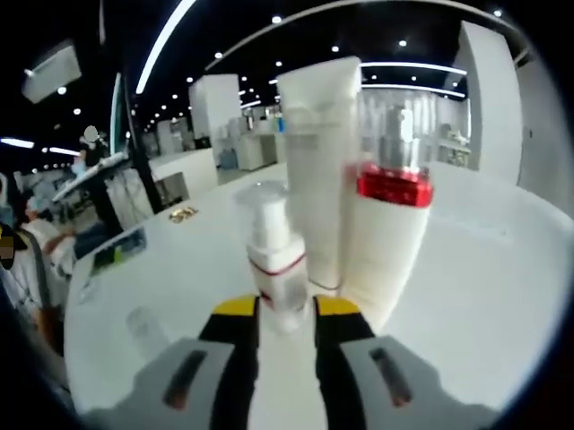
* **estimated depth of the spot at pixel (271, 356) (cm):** 11.5
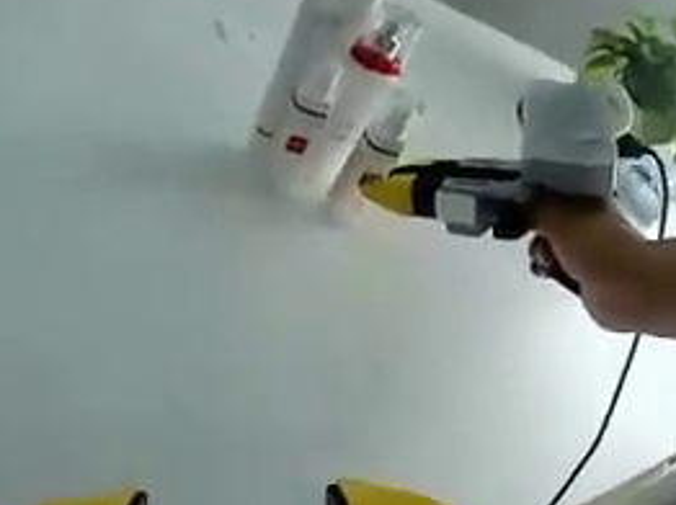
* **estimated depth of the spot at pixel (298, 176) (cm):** 42.8
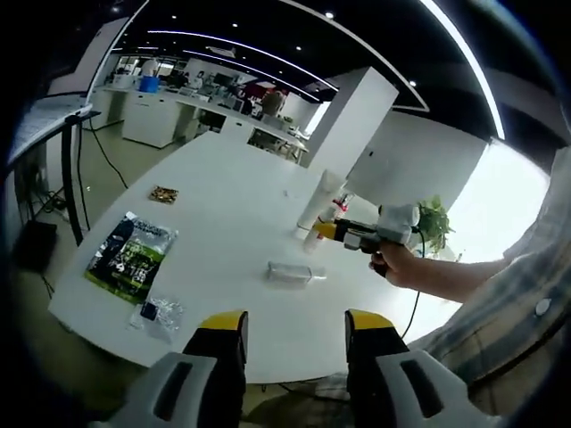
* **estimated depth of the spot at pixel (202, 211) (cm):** 37.3
